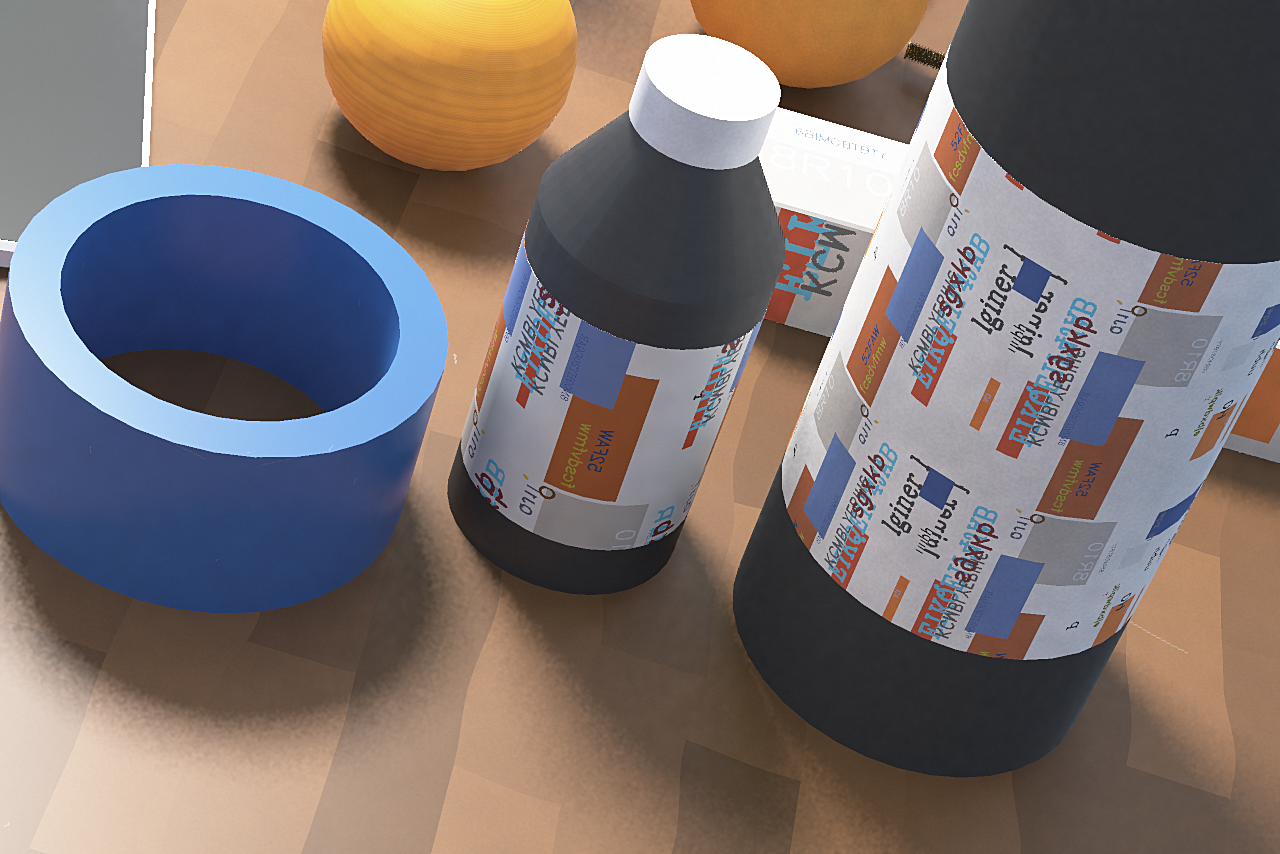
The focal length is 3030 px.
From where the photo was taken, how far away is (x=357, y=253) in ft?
2.29

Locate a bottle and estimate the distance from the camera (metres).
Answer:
(625, 328), 0.652 metres

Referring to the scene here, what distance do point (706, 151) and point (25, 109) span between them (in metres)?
0.22

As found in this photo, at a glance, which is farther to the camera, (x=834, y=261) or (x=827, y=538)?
(x=834, y=261)

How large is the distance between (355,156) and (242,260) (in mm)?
99

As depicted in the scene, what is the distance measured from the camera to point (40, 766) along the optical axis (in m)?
0.62

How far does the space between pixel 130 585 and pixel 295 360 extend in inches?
3.38

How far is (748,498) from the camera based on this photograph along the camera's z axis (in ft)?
2.45

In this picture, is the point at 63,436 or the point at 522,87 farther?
the point at 522,87

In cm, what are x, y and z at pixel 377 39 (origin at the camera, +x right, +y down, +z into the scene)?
(-6.7, -9.8, 77.1)

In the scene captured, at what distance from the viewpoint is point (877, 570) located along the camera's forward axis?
661 mm

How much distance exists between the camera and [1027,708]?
68.2 cm

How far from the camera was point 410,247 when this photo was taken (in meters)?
0.78

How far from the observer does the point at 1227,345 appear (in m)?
0.61

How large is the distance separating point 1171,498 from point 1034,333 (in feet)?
0.20

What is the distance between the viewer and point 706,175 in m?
0.64

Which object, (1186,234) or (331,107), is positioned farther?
(331,107)

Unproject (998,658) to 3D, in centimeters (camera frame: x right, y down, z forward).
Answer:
(7.9, 5.1, 66.7)
